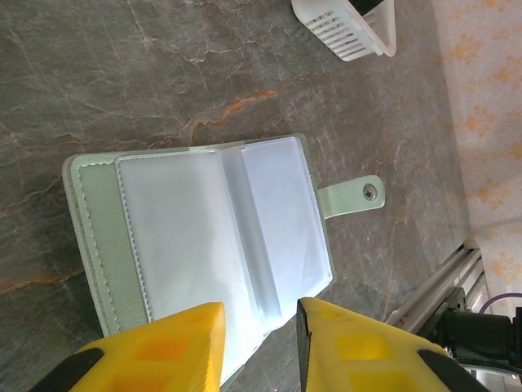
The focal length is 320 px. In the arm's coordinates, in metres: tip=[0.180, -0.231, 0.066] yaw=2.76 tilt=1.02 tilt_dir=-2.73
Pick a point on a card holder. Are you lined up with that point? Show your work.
Card holder: at (188, 237)
Where the gripper would land, going straight down: (174, 303)
Offset right in the image ≈ 0.006 m
Offset up in the image ≈ 0.026 m
Image right, in the arm's axes = (cos(yaw), sin(yaw)) = (cos(2.76), sin(2.76)) = (-0.928, 0.372)
Image up, in the arm's axes = (-sin(yaw), cos(yaw)) = (-0.372, -0.928)
Move = offset right · image right + offset up · image up = 0.006 · (-0.928, 0.372) + 0.026 · (-0.372, -0.928) = (-0.015, -0.022) m
Target = tip + move = (0.180, -0.231) + (-0.015, -0.022) = (0.165, -0.253) m
Length of the move = √((-0.015)² + (-0.022)²) = 0.027 m
Lined up (within 0.02 m)? 0.027 ≥ 0.02, so no
